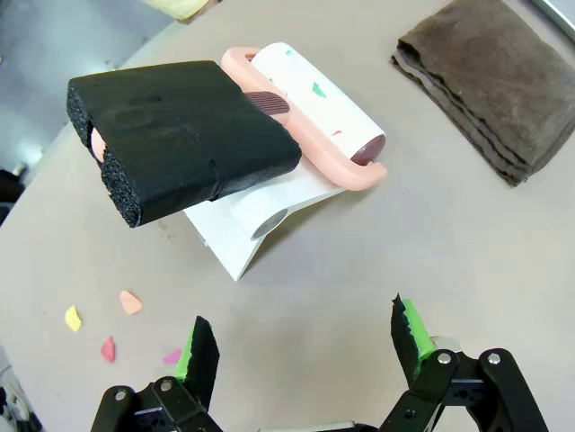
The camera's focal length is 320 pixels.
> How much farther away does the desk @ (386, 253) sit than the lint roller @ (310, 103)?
5.0cm
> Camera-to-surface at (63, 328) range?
26.2cm
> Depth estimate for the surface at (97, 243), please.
26.5cm
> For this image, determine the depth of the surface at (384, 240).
23.5cm
